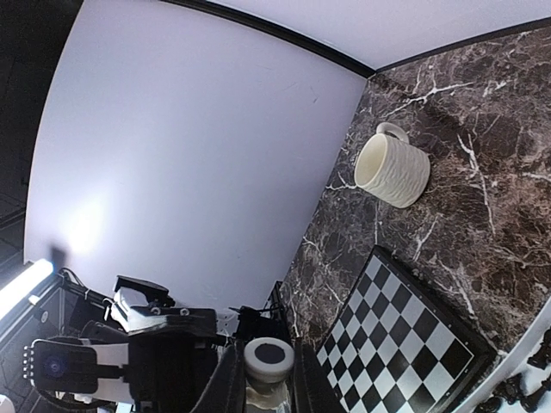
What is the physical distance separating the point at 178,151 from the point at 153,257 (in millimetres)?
346

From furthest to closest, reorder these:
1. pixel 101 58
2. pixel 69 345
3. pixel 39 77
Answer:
1. pixel 39 77
2. pixel 101 58
3. pixel 69 345

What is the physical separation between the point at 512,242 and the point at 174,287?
3.004ft

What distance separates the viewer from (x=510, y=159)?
0.830 ft

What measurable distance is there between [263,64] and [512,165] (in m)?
0.702

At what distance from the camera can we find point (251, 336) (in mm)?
692

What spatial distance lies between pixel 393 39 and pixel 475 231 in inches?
18.67

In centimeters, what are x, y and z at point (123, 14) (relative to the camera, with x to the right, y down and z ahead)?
(-43.6, -58.4, 68.8)

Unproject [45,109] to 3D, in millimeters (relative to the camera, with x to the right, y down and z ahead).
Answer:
(-718, -315, 730)

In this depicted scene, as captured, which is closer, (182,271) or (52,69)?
(182,271)

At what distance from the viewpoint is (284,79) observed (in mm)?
794

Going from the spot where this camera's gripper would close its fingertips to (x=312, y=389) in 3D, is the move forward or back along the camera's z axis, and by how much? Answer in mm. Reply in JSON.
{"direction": "back", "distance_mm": 29}

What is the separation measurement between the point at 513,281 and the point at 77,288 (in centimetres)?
115.2

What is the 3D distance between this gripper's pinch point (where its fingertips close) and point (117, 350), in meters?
0.155

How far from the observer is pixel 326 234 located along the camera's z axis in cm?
70.9

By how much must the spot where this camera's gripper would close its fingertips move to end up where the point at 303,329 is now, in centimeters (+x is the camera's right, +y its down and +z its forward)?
(8.2, 22.7, 54.0)

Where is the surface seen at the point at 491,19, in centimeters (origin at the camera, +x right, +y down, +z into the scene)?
(33.7, -28.3, 29.2)

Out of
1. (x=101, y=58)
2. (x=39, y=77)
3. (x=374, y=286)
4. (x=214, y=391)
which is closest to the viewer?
(x=214, y=391)

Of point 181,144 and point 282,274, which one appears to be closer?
point 181,144

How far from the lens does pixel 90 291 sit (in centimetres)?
89.0

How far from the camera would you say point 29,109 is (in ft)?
7.088

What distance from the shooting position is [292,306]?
751 mm

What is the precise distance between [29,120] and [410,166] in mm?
3276

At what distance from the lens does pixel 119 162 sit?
2.637ft

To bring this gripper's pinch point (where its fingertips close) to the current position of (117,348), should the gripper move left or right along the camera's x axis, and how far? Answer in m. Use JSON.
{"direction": "left", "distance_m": 0.113}

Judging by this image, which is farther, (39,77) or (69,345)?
(39,77)

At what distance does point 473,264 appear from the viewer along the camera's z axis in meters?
0.270
